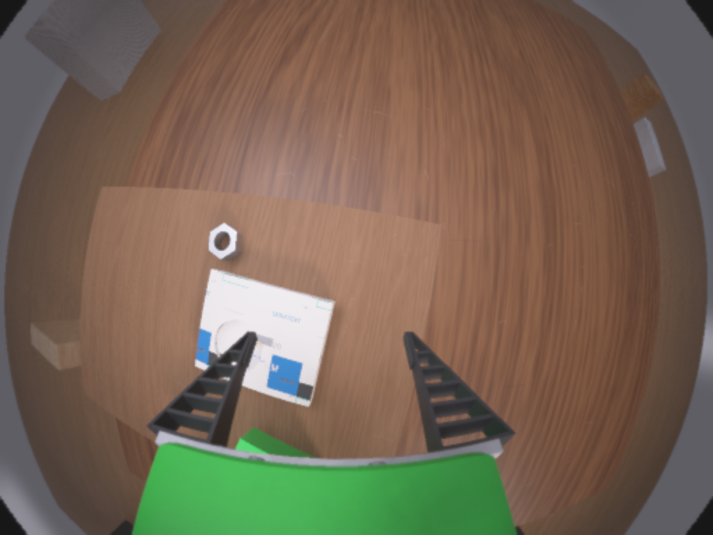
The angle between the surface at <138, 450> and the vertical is 90°.
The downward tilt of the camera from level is 85°.
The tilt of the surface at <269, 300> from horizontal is 0°.
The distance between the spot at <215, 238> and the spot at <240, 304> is 6.0 cm.
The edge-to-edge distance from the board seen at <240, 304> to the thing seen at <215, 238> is 0.9 cm.
